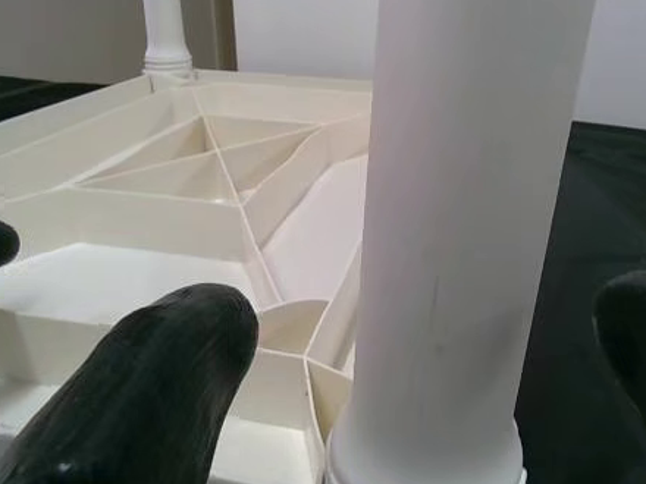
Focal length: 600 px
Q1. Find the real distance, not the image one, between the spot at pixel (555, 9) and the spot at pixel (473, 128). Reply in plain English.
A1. Close to 0.9 inches.

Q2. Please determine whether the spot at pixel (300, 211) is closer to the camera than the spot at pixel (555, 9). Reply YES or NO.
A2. NO.

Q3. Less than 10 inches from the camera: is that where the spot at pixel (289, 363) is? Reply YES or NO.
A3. YES.

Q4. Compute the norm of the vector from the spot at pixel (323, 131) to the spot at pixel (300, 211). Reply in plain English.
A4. That's roughly 4.3 inches.

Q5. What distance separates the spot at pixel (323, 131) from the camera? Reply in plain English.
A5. The depth is 18.4 inches.

